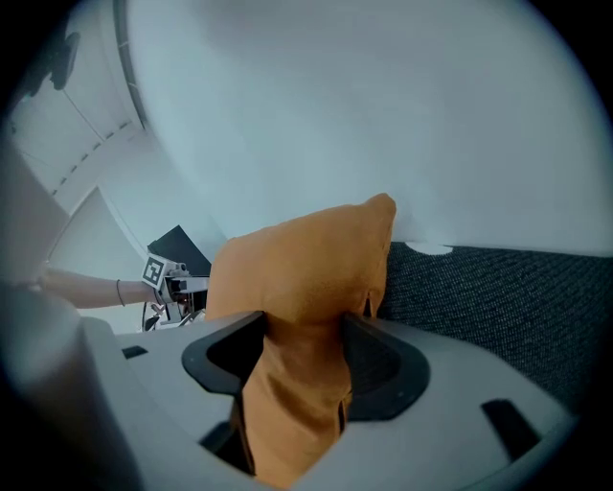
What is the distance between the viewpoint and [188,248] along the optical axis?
1220 mm

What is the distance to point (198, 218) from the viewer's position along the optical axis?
64.15 inches

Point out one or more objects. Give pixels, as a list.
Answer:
- pillow (306, 268)

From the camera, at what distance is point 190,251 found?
48.50 inches

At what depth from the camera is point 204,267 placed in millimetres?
1325
